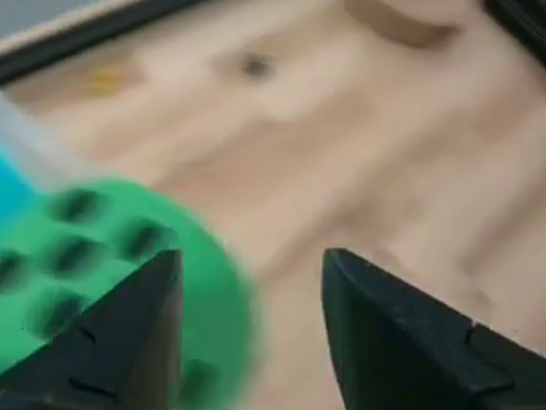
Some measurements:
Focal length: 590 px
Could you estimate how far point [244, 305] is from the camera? 19.8 cm
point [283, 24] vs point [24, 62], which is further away Point [283, 24]
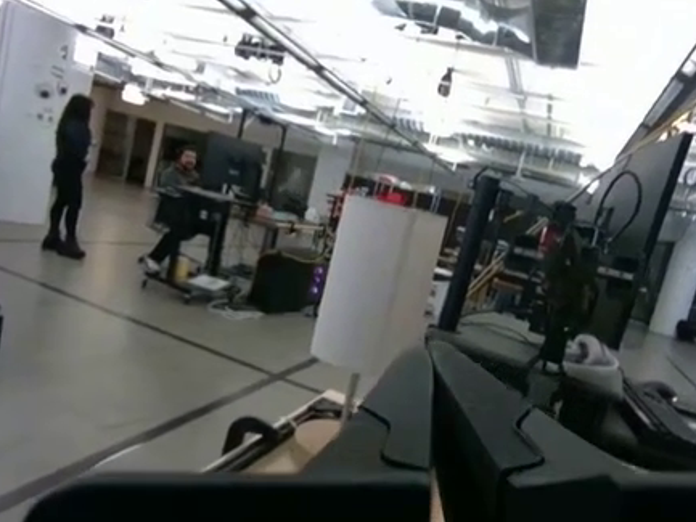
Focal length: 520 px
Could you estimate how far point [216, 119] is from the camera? 610.3 cm
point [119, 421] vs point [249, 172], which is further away Point [249, 172]
